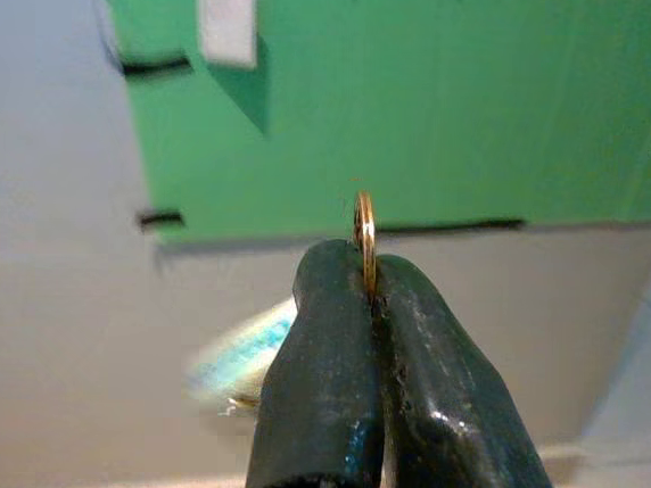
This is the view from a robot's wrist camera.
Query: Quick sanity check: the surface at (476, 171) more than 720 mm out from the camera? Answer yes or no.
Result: No
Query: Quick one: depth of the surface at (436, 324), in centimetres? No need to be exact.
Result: 7 cm or so.
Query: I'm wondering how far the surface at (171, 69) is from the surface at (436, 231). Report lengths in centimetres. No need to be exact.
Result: It's about 32 cm.
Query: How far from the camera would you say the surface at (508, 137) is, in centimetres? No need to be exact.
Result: Maybe 46 cm.
